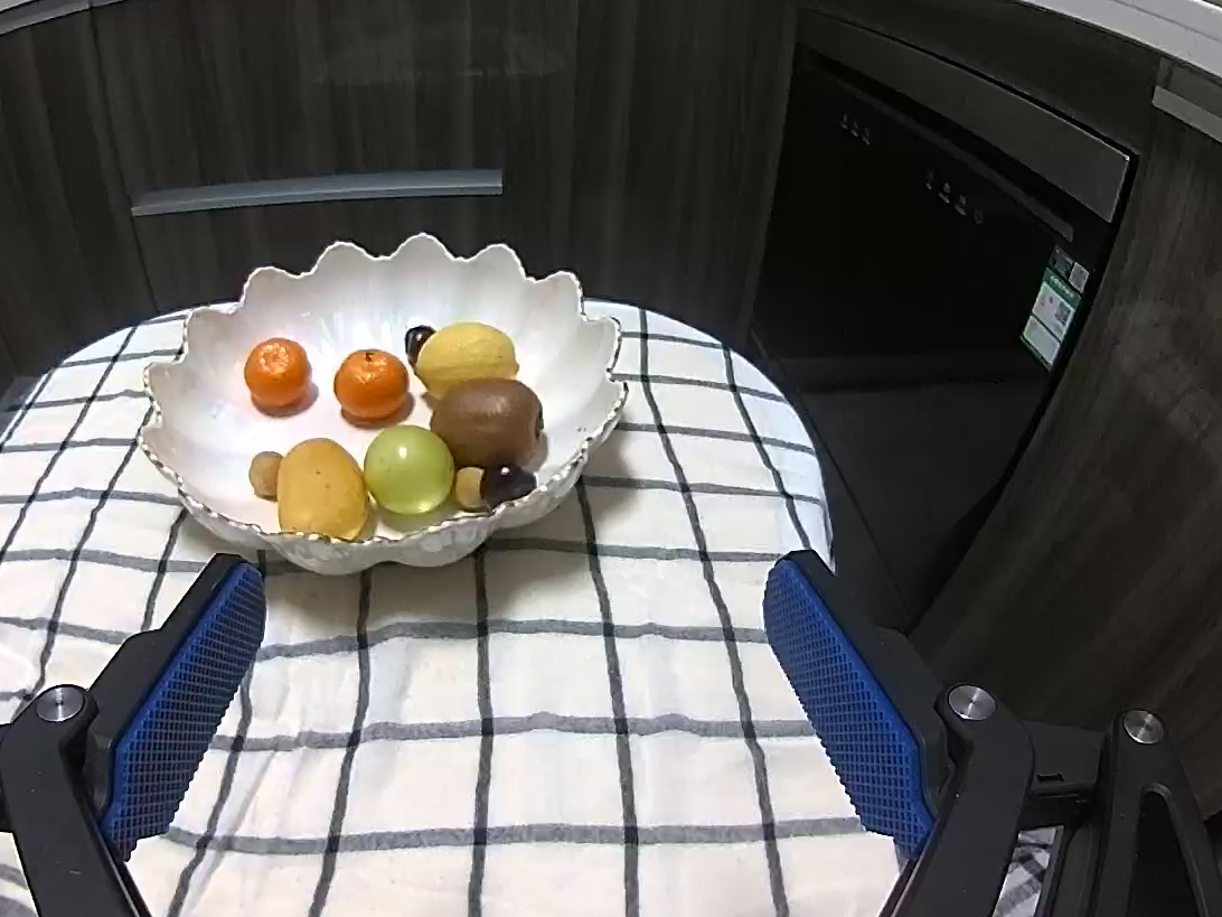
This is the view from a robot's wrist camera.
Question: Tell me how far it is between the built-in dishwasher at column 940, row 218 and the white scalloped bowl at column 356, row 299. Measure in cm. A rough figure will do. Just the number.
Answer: 53

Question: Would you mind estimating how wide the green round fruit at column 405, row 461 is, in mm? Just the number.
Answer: 47

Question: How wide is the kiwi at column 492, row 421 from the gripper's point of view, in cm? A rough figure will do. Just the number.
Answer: 6

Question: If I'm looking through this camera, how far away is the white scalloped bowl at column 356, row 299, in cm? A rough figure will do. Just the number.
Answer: 50

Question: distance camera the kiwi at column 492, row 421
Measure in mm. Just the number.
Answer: 371

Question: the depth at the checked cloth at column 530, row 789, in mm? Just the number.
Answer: 253

